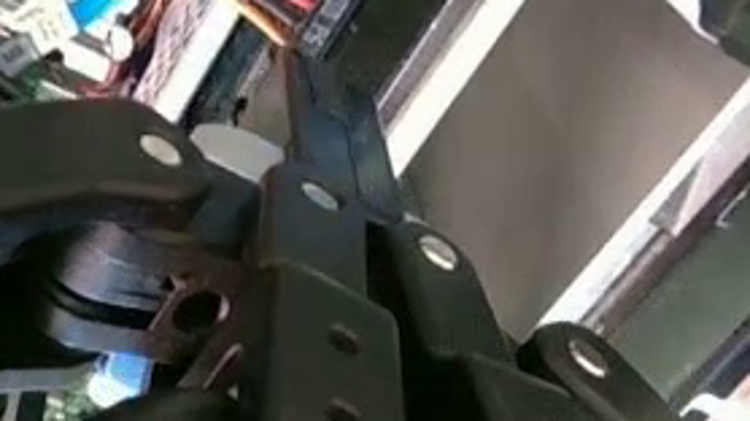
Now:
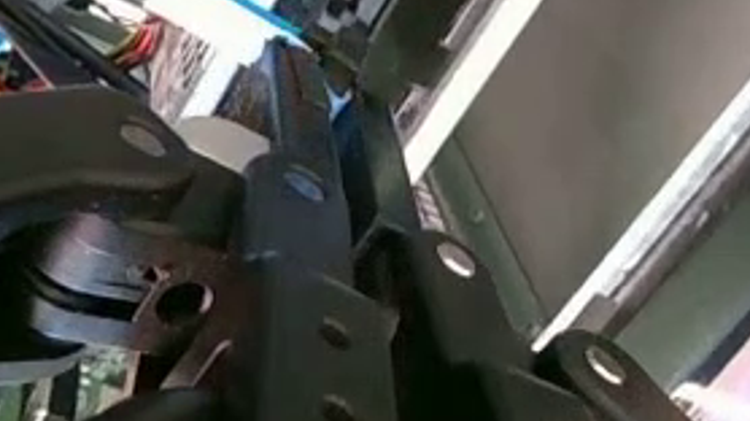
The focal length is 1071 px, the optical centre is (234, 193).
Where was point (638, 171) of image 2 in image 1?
[563, 264]
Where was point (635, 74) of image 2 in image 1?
[571, 163]
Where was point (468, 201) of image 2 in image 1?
hidden
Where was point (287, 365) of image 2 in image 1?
on the gripper
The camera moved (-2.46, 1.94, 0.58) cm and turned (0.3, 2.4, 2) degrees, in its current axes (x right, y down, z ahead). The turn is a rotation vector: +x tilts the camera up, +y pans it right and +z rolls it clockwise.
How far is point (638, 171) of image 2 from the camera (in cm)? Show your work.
Same point in image 1: (563, 264)
Lens distortion: small
With the camera's turn undone = (563, 264) rotated by (-0.3, -2.4, -2) degrees = (517, 258)
Parallax in x = 517 - 638 = -121 px
Pixels from centre = 517 - 234 = 283 px
Depth = (focal length * move right - pixels from centre * move ahead) / parallax = (1071 * (-2.46) - 283 * 0.58) / (-121) = (-2634.66 - 164.14) / (-121) = -2798.8 / (-121) = 23.1 cm
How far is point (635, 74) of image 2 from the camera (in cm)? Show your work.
Same point in image 1: (571, 163)
Lens distortion: small
With the camera's turn undone = (571, 163) rotated by (-0.3, -2.4, -2) degrees = (521, 158)
Parallax in x = 521 - 635 = -114 px
Pixels from centre = 521 - 234 = 287 px
Depth = (focal length * move right - pixels from centre * move ahead) / parallax = (1071 * (-2.46) - 287 * 0.58) / (-114) = (-2634.66 - 166.46) / (-114) = -2801.12 / (-114) = 24.6 cm
